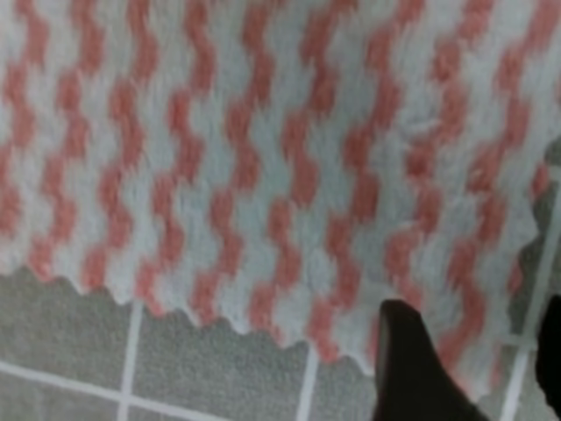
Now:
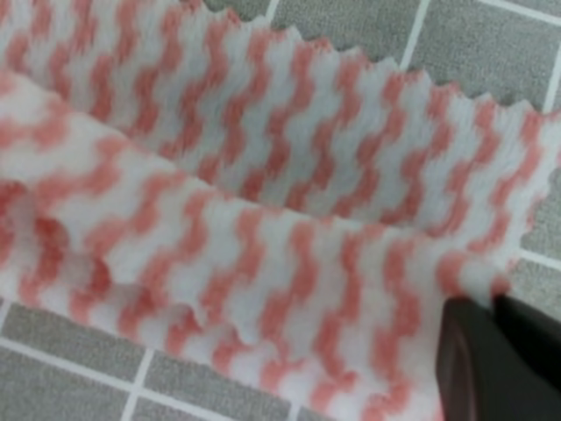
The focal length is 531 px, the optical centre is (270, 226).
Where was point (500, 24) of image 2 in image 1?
out of view
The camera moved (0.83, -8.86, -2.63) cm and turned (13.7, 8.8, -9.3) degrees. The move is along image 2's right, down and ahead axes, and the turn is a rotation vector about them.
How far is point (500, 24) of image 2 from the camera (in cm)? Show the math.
In image 1: out of view, so can't triangulate
Estimated depth ~ 17.5 cm
